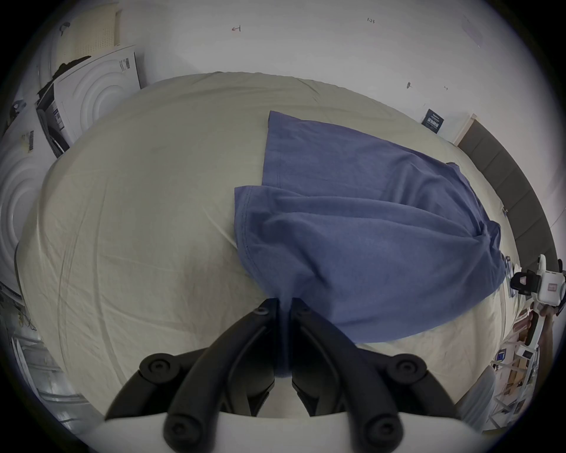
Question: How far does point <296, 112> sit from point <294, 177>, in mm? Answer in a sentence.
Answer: Between point <294, 177> and point <296, 112>, the distance is 200 mm.

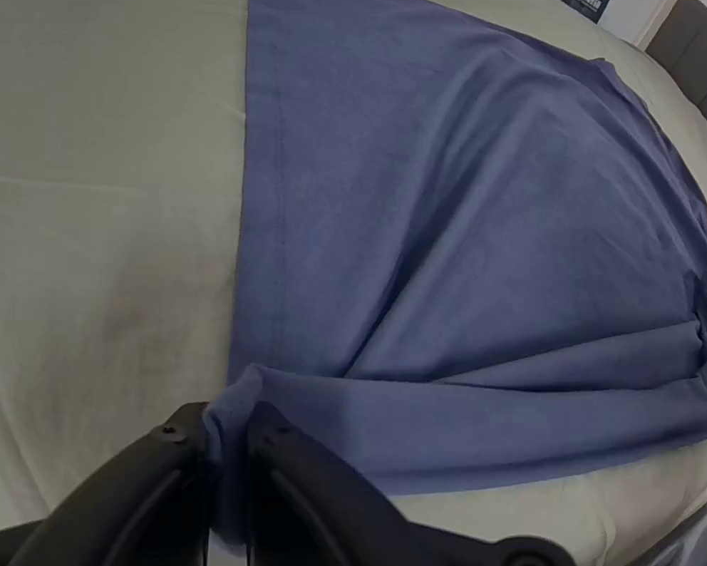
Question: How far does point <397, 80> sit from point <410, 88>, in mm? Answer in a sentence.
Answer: Between point <410, 88> and point <397, 80>, the distance is 11 mm.

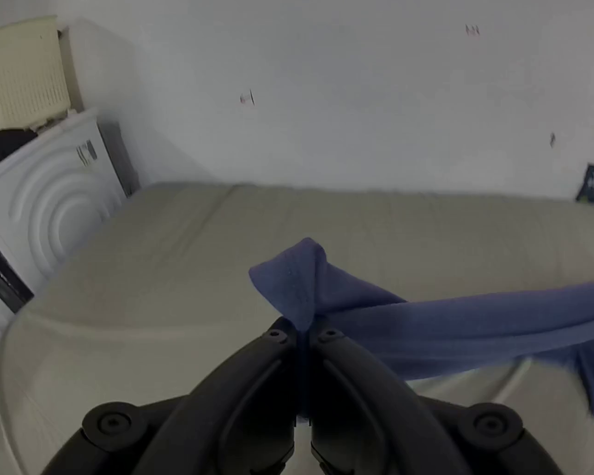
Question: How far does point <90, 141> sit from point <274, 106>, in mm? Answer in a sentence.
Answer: Between point <274, 106> and point <90, 141>, the distance is 706 mm.

